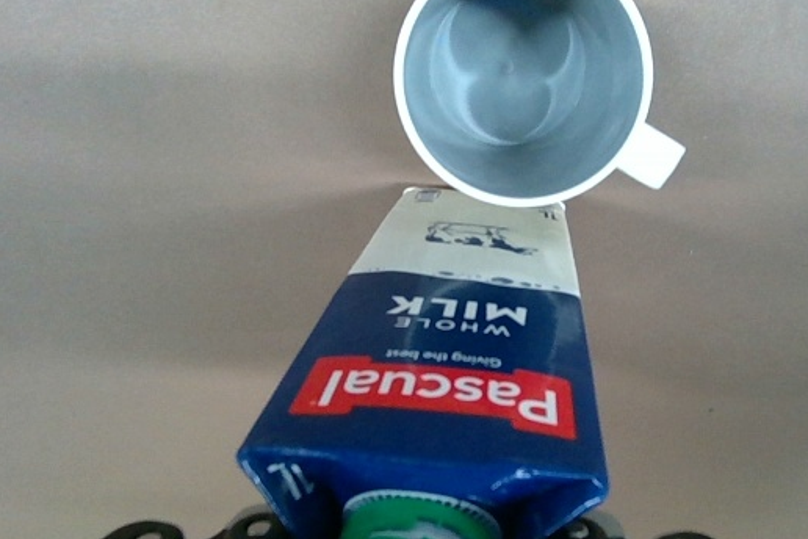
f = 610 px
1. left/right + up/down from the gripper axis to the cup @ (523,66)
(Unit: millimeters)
31 mm to the right / 143 mm up
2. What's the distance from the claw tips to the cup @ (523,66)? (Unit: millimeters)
190 mm
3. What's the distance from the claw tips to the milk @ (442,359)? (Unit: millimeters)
51 mm
